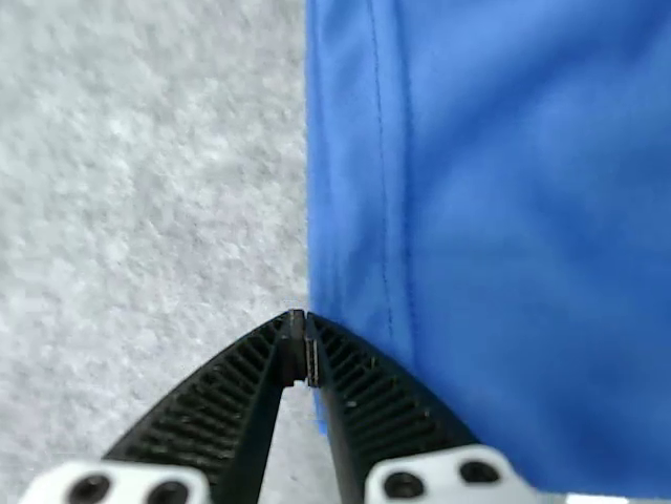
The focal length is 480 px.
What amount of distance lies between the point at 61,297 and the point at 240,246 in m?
0.061

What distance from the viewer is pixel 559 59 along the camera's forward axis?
10.5 cm

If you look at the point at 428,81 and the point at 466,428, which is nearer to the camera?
the point at 466,428

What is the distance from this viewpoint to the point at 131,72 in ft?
0.424

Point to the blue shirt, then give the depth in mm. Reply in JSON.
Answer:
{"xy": [502, 209], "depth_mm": 113}

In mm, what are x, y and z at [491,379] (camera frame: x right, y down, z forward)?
(42, 33, 121)

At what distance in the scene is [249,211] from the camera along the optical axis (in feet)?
0.423

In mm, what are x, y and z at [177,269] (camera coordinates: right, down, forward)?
(-41, 6, 137)

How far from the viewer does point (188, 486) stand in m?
0.071

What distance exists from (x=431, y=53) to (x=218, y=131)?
57 millimetres

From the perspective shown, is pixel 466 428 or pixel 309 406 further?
pixel 309 406

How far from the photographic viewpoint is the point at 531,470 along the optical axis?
0.377ft

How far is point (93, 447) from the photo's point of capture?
0.505 feet

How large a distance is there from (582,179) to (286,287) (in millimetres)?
77

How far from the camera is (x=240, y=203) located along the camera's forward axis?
0.423 feet

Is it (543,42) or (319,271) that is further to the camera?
(319,271)

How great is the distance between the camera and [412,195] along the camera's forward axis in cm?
11.6
